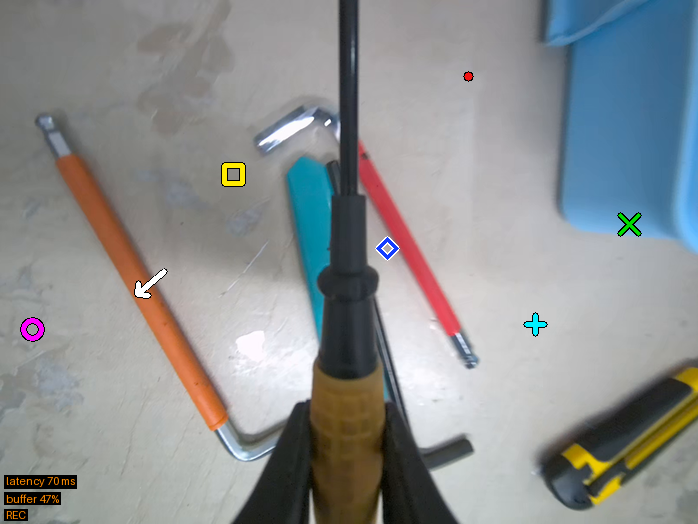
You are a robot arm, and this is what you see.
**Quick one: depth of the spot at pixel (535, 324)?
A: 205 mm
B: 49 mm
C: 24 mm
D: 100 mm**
A

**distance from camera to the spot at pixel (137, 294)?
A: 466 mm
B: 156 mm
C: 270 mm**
B

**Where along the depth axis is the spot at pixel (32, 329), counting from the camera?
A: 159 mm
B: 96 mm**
A

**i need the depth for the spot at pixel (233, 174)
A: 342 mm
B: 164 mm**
B

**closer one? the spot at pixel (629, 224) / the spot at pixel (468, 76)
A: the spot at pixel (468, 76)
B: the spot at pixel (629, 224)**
B

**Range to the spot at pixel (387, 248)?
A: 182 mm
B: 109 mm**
A

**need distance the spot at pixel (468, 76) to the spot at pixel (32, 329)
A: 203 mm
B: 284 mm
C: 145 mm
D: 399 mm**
B

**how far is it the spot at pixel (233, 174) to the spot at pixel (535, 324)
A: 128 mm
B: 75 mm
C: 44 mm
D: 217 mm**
D

